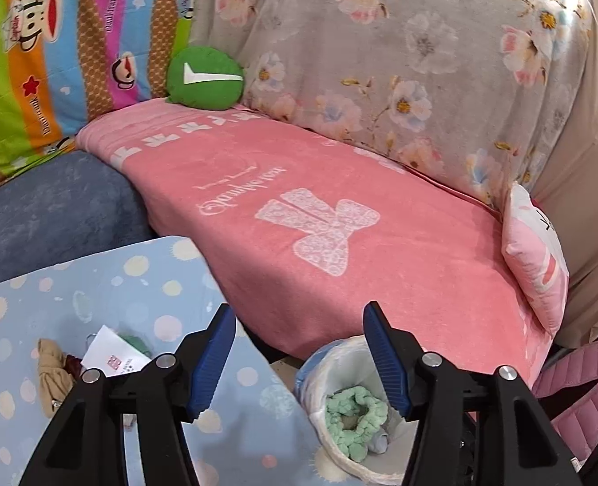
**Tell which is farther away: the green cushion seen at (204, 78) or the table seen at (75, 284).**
The green cushion.

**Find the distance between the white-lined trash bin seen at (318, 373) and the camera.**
0.353 m.

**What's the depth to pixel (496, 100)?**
0.618 m.

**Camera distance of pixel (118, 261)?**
0.436 m.

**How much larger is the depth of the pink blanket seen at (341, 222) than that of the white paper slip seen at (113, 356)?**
0.331 m.

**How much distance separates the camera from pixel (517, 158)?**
0.659 m.

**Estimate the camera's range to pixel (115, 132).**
0.716 m.

